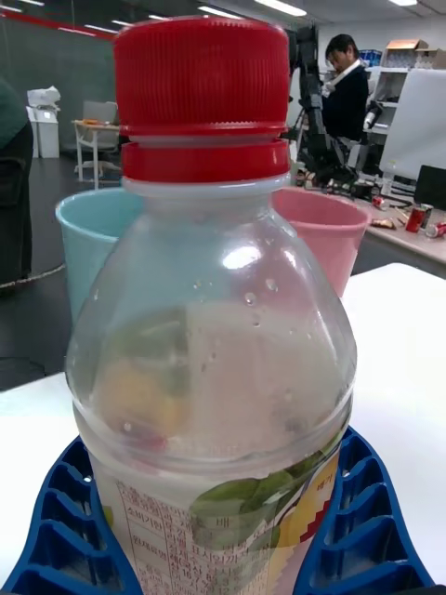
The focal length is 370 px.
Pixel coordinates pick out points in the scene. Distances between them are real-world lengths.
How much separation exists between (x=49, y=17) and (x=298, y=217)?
702.0 centimetres

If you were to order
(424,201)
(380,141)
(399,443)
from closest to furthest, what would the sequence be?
(399,443), (424,201), (380,141)

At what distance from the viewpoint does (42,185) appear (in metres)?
4.477

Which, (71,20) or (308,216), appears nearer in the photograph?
(308,216)

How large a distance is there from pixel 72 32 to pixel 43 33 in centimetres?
45.2

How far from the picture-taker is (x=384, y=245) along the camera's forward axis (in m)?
1.486

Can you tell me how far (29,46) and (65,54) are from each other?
52.6 centimetres

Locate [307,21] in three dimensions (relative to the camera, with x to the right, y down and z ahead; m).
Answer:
(1.607, -5.224, 6.802)

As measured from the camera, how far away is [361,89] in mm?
2842

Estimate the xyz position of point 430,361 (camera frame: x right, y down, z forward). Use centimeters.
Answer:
(31.9, 9.4, 55.3)

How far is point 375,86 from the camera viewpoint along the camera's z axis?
21.481 feet

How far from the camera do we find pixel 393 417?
437 millimetres

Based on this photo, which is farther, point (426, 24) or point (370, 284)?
point (426, 24)

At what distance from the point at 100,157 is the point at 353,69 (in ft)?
13.084

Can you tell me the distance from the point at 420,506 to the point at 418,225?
56.99 inches

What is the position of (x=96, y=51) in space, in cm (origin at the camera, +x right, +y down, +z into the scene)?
(-208.1, -410.7, 599.0)

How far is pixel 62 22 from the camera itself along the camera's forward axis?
18.312 feet

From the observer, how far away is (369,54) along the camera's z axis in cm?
652.1

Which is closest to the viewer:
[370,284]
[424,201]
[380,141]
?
[370,284]

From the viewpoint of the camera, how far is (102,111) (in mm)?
4846

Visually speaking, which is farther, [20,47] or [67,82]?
[67,82]

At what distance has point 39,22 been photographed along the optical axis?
5417mm

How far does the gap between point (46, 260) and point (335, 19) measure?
23.563 ft
